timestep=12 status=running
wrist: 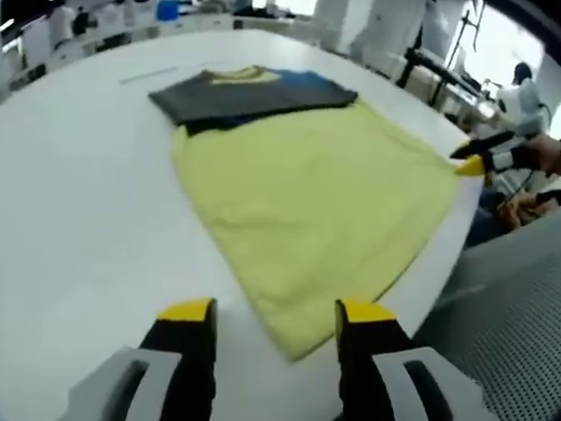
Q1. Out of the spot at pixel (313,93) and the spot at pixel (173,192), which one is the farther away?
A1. The more distant is the spot at pixel (313,93).

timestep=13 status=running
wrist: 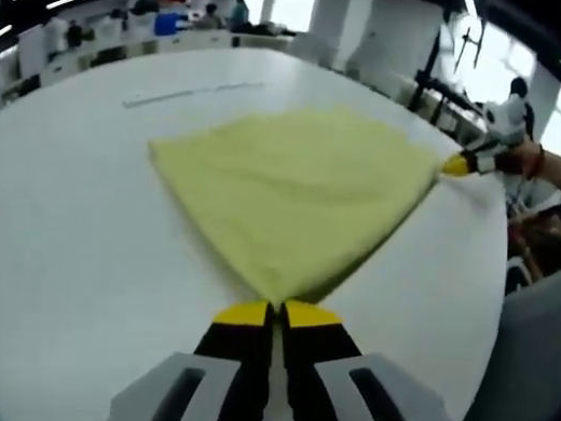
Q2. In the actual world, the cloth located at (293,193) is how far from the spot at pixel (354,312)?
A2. ~111 millimetres

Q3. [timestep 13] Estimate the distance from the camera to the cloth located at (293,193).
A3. 201 millimetres or so.

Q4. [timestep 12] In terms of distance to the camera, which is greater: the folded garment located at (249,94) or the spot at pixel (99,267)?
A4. The more distant is the folded garment located at (249,94).

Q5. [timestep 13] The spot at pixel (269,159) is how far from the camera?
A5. Maybe 231 millimetres.

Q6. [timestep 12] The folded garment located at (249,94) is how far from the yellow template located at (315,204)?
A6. 226 millimetres

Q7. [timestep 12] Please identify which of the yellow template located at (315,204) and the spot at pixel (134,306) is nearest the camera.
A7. The spot at pixel (134,306) is nearer the lens.

